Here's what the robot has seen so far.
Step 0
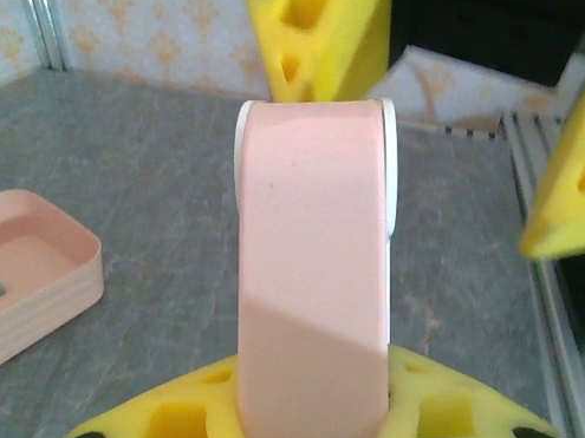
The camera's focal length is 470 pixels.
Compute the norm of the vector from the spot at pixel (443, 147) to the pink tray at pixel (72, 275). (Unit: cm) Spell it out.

Forty-three centimetres

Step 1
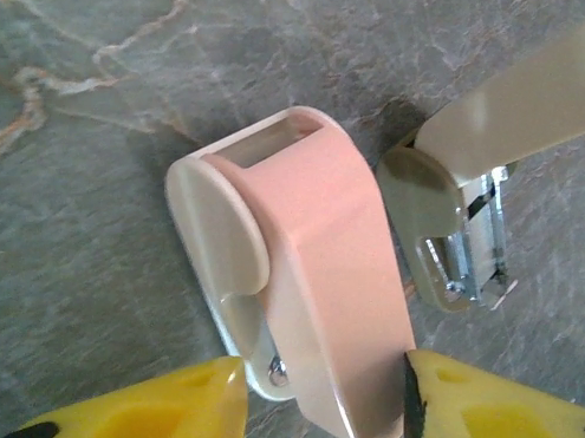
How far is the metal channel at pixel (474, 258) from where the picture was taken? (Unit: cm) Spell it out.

Thirteen centimetres

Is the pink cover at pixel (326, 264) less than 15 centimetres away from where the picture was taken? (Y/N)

Y

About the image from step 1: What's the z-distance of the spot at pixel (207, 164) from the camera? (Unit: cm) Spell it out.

Seven centimetres

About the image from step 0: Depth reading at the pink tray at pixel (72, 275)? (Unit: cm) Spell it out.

Thirty-one centimetres

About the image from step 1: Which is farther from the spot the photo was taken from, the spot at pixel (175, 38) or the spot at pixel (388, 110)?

The spot at pixel (388, 110)

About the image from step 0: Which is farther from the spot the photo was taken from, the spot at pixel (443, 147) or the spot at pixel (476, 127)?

The spot at pixel (476, 127)

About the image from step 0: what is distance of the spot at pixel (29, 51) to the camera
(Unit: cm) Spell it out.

Seventy-six centimetres

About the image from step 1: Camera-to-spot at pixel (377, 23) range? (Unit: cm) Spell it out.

Eleven centimetres

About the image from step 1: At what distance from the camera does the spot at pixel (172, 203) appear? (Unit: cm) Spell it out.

Nine centimetres

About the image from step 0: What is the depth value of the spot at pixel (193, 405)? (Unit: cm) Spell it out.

Seven centimetres

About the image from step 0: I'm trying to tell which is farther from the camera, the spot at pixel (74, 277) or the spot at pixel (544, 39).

The spot at pixel (74, 277)

